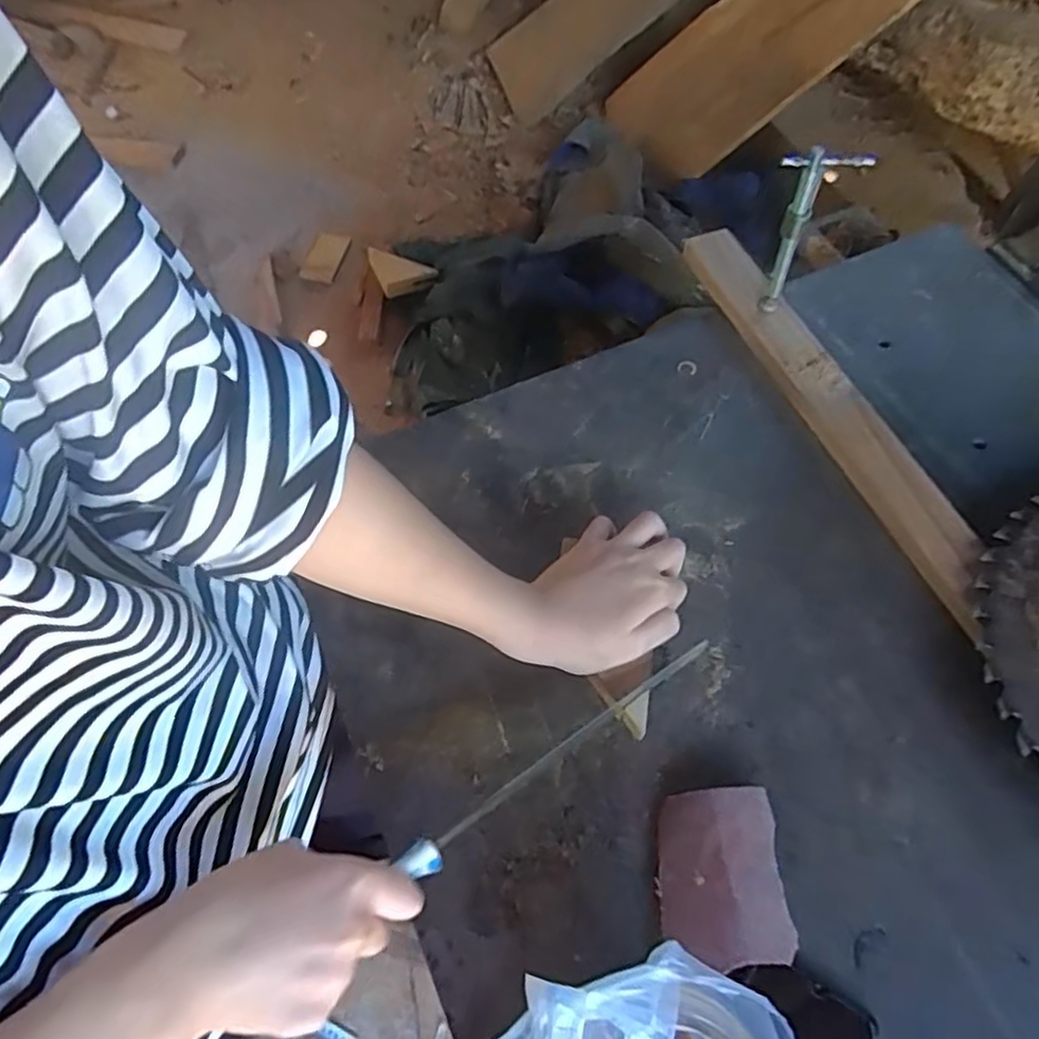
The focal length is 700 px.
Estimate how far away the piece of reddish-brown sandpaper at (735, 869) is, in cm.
42.0
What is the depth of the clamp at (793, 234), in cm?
56.0
